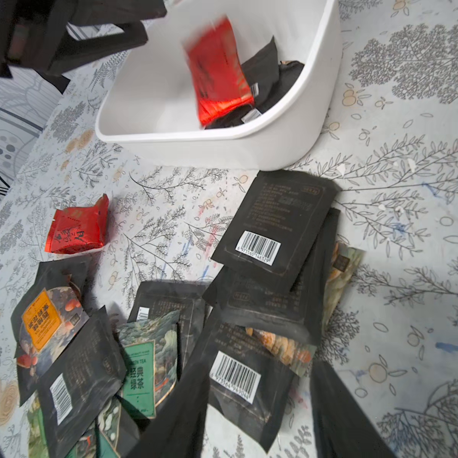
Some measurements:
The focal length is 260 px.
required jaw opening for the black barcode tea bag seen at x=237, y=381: 4.8 centimeters.
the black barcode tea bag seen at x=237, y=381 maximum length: 7.4 centimeters.
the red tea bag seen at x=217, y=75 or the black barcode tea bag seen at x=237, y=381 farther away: The red tea bag.
